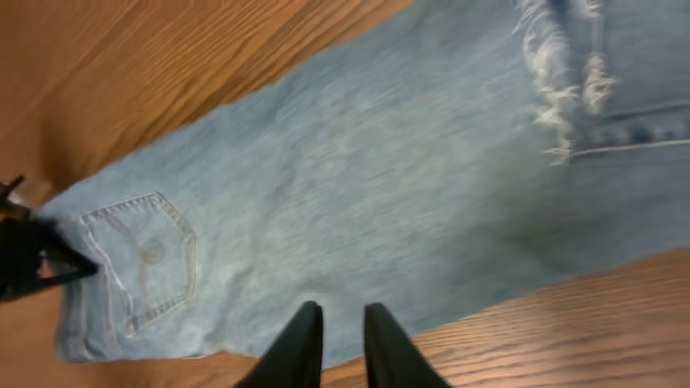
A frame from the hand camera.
Check the distance from my fingertips to the jeans @ 356,171. (in cm) Digits only. -> 17.6
does the tool need to go right to center on the frayed rip @ 555,65
Return a boolean. -> True
Q: Based on the wrist camera image, which vertical direction must the end effector shift to point directly at the frayed rip @ 555,65? -> up
Determine if the end effector, advanced 20 cm along its pointing direction, would still be short of the frayed rip @ 555,65. Return a boolean. -> False
